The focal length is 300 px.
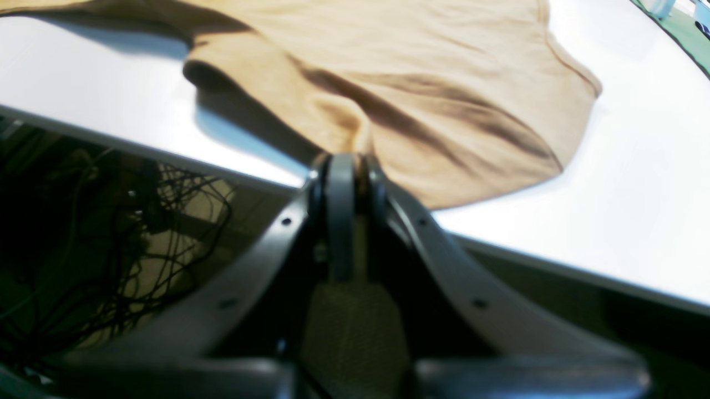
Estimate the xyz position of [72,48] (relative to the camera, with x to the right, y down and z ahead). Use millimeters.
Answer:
(-158, -85, 167)

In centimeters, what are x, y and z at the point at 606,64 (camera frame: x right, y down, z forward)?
(21.6, -11.7, 25.9)

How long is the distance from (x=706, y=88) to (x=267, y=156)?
0.383 metres

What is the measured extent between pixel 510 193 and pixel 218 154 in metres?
0.133

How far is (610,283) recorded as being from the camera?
5.00 inches

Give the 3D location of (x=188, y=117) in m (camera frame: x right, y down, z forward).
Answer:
(-0.081, -0.040, 0.147)

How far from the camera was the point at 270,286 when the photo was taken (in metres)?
0.062

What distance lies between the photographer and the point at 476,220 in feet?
0.429

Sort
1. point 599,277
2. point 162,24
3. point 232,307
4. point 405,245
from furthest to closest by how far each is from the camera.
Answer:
point 162,24
point 599,277
point 405,245
point 232,307

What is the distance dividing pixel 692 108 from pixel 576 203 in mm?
193

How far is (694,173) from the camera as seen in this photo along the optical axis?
179 millimetres

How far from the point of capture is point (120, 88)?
0.153 m

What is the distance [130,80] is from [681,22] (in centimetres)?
60.1

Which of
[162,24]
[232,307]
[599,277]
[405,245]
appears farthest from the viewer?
[162,24]

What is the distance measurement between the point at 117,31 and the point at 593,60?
0.358m

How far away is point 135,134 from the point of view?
0.136 meters

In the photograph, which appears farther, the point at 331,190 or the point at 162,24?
the point at 162,24

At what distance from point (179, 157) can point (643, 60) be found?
392 mm

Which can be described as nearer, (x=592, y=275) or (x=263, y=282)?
(x=263, y=282)

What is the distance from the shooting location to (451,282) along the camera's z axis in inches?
2.41

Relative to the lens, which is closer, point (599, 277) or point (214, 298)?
point (214, 298)

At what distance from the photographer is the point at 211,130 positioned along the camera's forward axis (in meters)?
0.143

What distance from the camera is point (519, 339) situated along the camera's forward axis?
49mm
